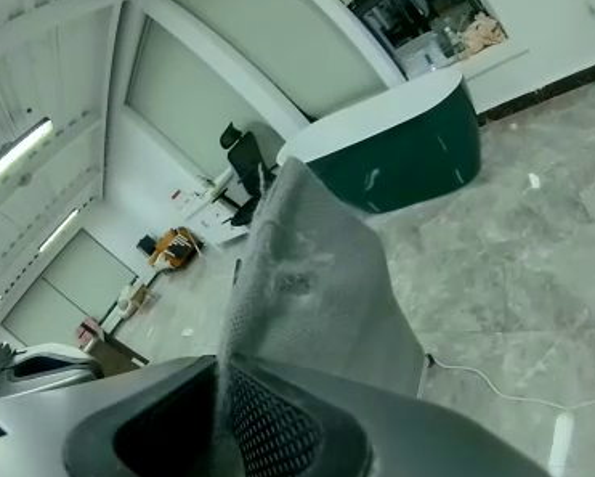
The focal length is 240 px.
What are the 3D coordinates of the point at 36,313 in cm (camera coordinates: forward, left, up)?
(337.0, 589.2, -185.4)

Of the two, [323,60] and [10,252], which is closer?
[323,60]

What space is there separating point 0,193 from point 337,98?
148.19 inches

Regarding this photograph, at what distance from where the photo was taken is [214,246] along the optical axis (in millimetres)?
3580

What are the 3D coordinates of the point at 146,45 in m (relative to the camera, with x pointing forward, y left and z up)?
(1.867, 1.456, 2.138)

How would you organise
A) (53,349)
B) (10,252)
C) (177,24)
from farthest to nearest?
1. (10,252)
2. (177,24)
3. (53,349)

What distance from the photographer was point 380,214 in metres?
1.686

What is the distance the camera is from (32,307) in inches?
131.65

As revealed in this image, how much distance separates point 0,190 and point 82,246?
138.75 inches

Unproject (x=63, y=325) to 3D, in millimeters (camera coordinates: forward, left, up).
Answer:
(3778, 5335, -2145)

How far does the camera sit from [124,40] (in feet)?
5.625

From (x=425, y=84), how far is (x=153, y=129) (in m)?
3.204

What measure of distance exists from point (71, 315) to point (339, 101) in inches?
263.16

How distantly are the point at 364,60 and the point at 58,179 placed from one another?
4.554 meters

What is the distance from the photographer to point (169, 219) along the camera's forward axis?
4.378 metres

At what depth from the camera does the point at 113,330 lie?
178.70 inches

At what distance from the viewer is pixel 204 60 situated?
5.879 feet

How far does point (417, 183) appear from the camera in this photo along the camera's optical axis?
1389mm

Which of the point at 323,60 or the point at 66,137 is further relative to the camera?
the point at 66,137

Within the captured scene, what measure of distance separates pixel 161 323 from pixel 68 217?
10.441ft

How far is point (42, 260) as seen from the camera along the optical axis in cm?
363.2

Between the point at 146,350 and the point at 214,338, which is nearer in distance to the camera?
the point at 214,338

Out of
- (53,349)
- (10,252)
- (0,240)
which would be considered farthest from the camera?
(10,252)
